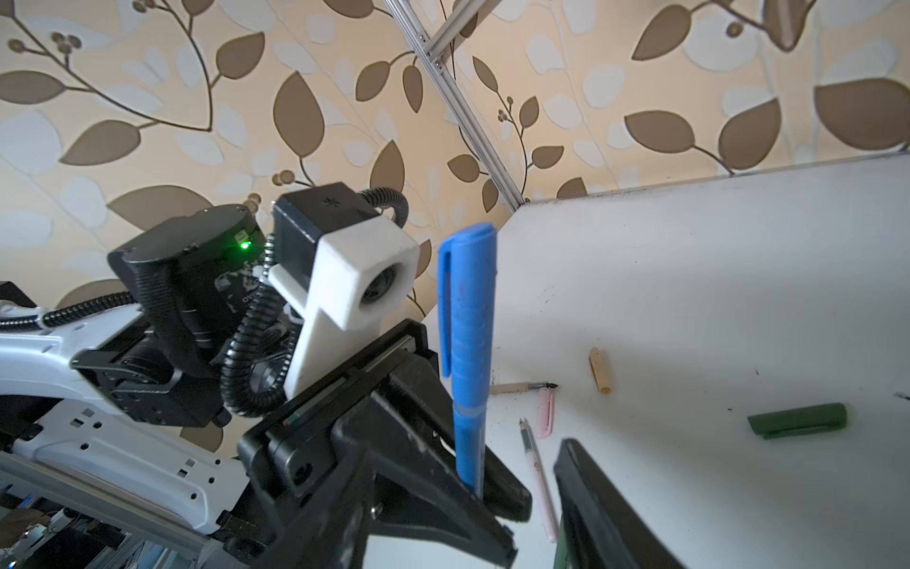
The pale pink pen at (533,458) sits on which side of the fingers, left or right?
Looks like right.
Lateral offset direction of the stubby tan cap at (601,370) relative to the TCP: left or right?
It's right for the stubby tan cap at (601,370).
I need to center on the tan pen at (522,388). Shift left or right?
Pretty sure it's right.
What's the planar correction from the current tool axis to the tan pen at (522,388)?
Aligning the claw with the tan pen at (522,388) in the gripper frame takes 79 millimeters right and 232 millimeters down.
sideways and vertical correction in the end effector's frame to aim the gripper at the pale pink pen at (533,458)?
The alignment correction needed for the pale pink pen at (533,458) in the gripper's frame is 78 millimeters right and 242 millimeters down.
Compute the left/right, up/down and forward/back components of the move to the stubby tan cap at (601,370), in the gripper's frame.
Measured from the fingertips in the tool frame, the stubby tan cap at (601,370) lies 161 millimeters right, 173 millimeters down and 224 millimeters forward.
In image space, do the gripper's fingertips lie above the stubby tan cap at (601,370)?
No.
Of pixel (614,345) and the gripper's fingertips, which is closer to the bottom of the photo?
The gripper's fingertips are closer to the bottom edge than pixel (614,345).
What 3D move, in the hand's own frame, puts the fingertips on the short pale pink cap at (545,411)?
It's 99 millimeters right, 223 millimeters down and 213 millimeters forward.
